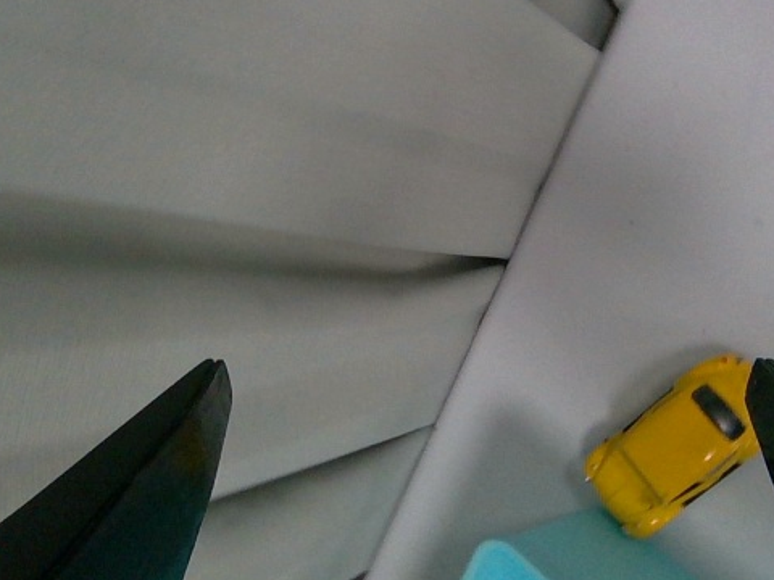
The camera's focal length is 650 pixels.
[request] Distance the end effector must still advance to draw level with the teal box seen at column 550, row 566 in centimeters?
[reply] Something like 8.8 cm.
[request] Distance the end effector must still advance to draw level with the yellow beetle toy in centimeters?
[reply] Something like 13.1 cm.
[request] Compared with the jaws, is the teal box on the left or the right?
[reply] That's right.
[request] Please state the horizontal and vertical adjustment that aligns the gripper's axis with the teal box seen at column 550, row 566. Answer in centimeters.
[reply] It's 4.7 cm to the right and 19.4 cm down.
